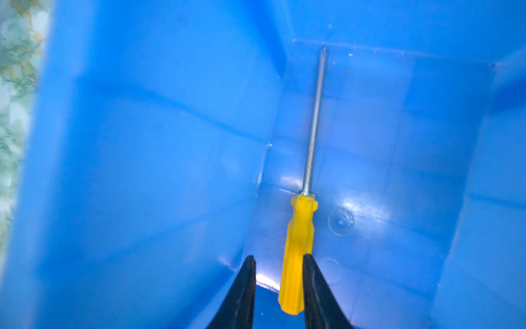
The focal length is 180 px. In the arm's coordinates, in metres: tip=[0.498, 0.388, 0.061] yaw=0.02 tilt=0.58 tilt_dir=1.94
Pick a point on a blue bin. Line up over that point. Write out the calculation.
Blue bin: at (145, 101)
Going straight down, the gripper lands at: (279, 241)
Error right in the image ~ -0.021 m
Error up in the image ~ 0.061 m
Image right, in the arm's axes = (cos(yaw), sin(yaw)) = (cos(0.02), sin(0.02)) = (1.000, 0.020)
Image up, in the arm's axes = (-sin(yaw), cos(yaw)) = (-0.020, 1.000)
Move = error right * image right + error up * image up = -0.021 * (1.000, 0.020) + 0.061 * (-0.020, 1.000) = (-0.022, 0.061) m
Goal = tip + move = (0.498, 0.388) + (-0.022, 0.061) = (0.476, 0.449) m
Distance to move = sqrt((-0.022)**2 + 0.061**2) = 0.065 m
Lined up before the move (within 0.02 m)? 0.065 >= 0.02, so no
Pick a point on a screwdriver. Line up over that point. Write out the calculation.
Screwdriver: at (300, 230)
Going straight down, the gripper lands at: (279, 241)
Error right in the image ~ 0.015 m
Error up in the image ~ 0.013 m
Image right, in the arm's axes = (cos(yaw), sin(yaw)) = (cos(0.02), sin(0.02)) = (1.000, 0.020)
Image up, in the arm's axes = (-sin(yaw), cos(yaw)) = (-0.020, 1.000)
Move = error right * image right + error up * image up = 0.015 * (1.000, 0.020) + 0.013 * (-0.020, 1.000) = (0.015, 0.013) m
Goal = tip + move = (0.498, 0.388) + (0.015, 0.013) = (0.513, 0.401) m
Distance to move = sqrt(0.015**2 + 0.013**2) = 0.01985 m
Lined up before the move (within 0.02 m)? 0.01985 < 0.02, so yes
